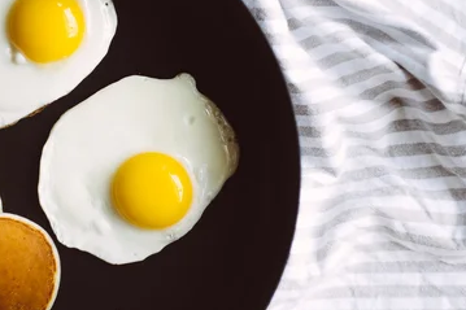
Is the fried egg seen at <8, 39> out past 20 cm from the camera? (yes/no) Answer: yes
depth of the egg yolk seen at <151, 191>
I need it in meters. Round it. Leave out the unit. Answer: 0.52
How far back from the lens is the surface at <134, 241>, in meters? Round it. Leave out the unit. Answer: 0.53
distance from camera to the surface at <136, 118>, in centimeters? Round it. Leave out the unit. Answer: 53
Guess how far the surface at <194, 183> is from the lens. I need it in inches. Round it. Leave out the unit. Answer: 21
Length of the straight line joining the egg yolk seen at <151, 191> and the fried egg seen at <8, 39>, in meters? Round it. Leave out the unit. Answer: 0.10
